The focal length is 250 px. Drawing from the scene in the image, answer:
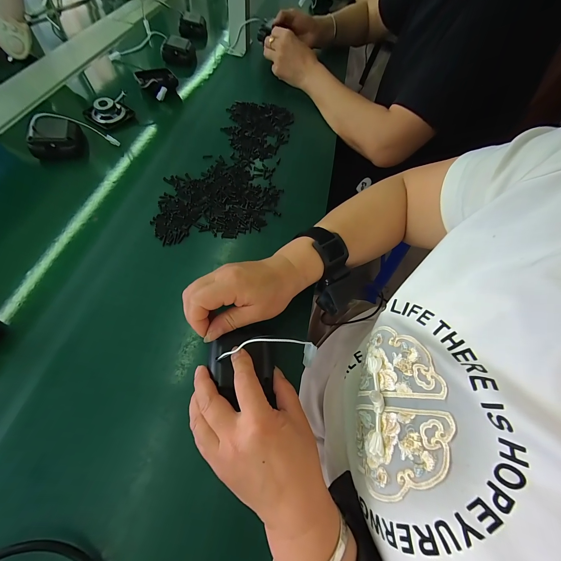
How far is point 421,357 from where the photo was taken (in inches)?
7.91

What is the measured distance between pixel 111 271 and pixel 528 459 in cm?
40.6

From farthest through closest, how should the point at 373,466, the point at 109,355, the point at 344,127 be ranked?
the point at 344,127, the point at 109,355, the point at 373,466

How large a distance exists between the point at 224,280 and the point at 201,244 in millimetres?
136

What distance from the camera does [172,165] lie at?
41.4 centimetres

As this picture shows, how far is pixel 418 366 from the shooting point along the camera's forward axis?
0.665ft

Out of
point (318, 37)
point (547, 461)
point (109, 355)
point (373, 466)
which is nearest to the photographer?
point (547, 461)

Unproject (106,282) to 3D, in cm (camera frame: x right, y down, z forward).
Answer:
(-21.1, 0.3, 30.5)

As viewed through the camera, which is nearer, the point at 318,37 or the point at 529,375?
the point at 529,375

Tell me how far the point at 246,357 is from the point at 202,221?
21.7cm

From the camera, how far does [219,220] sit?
362 millimetres

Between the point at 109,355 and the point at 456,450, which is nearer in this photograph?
the point at 456,450

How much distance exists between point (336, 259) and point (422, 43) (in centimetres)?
52.4

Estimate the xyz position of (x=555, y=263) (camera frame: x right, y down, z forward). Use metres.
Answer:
(0.170, -0.011, 0.156)

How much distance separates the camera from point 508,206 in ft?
0.62

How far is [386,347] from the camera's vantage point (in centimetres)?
23.0

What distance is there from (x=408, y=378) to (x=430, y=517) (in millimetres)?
85

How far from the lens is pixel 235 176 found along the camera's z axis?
0.41 m

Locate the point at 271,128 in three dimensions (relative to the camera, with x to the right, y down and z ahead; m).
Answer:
(-0.018, -0.293, 0.486)

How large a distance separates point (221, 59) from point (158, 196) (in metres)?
0.45

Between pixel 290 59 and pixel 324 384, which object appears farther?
pixel 290 59

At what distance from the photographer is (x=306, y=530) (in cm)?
17.5

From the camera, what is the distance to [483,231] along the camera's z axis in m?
0.21
